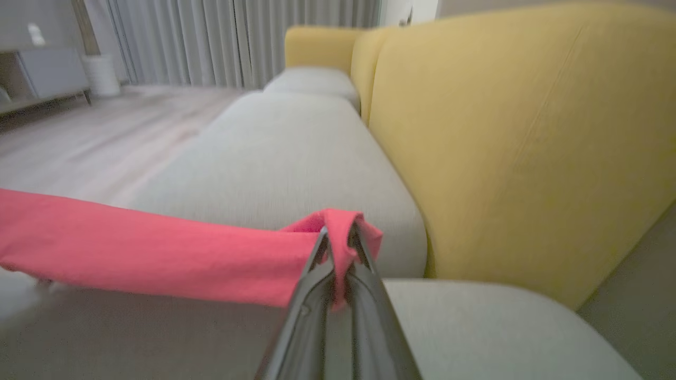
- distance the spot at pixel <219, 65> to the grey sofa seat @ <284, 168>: 3.23 metres
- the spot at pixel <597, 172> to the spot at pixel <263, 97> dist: 1.14 metres
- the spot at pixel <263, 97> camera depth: 1.13 metres
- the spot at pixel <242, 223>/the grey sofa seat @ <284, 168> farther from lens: The grey sofa seat @ <284, 168>
